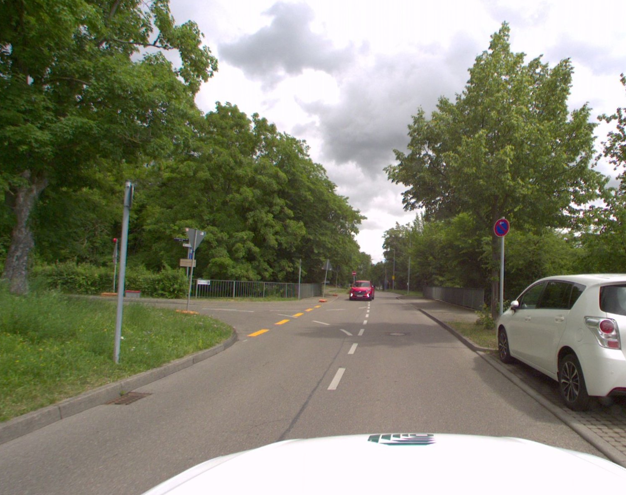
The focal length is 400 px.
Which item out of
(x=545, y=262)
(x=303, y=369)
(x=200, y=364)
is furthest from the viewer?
(x=545, y=262)

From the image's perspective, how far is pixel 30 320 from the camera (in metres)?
7.64

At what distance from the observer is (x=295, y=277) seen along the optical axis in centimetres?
3380

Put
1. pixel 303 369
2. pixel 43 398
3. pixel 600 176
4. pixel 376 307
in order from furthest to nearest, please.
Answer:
1. pixel 376 307
2. pixel 600 176
3. pixel 303 369
4. pixel 43 398

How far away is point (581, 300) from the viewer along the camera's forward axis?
4.18 meters

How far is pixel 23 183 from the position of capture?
10789 mm

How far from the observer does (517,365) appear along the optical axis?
644 centimetres

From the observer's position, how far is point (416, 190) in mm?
10986

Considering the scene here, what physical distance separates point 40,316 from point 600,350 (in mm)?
8851

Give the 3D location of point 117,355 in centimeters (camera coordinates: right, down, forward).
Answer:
(-293, 169, 691)

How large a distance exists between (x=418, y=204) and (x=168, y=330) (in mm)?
8496

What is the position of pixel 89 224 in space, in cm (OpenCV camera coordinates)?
(-645, -60, 1384)

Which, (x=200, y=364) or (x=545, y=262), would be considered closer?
(x=200, y=364)

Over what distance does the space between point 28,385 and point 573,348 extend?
634cm

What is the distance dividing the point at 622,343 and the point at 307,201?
31.5 meters

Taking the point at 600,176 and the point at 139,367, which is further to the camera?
the point at 600,176

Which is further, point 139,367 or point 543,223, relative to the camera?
point 543,223

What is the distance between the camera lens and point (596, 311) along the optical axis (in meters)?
3.88

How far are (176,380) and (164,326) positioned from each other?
402 cm

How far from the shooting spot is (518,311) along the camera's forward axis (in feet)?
20.2

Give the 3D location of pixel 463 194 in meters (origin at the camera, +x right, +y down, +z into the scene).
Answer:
(4.29, -1.51, 10.95)

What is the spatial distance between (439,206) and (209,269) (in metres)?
17.6

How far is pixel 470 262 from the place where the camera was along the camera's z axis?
74.9 ft
